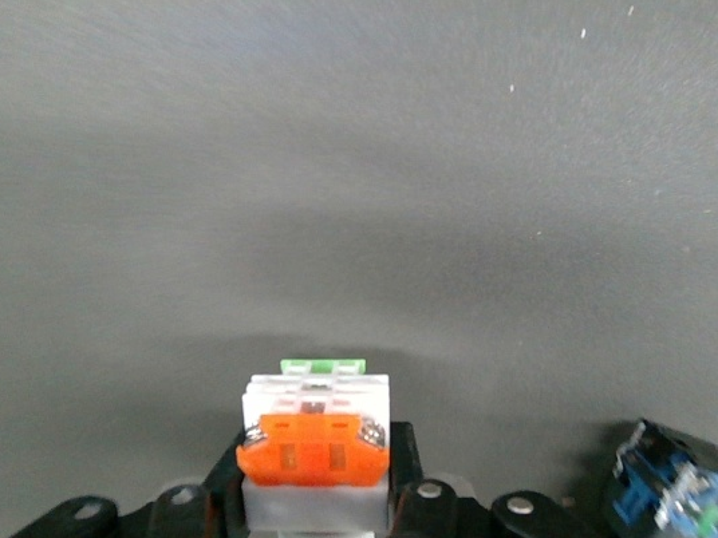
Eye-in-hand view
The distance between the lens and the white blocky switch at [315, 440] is 12.1 centimeters.
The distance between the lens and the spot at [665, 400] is 18.4 centimeters.
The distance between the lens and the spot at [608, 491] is 18.7 centimeters.
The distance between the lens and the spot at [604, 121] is 15.7 centimeters.
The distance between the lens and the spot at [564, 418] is 18.5 centimeters.
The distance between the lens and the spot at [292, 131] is 15.6 centimeters.
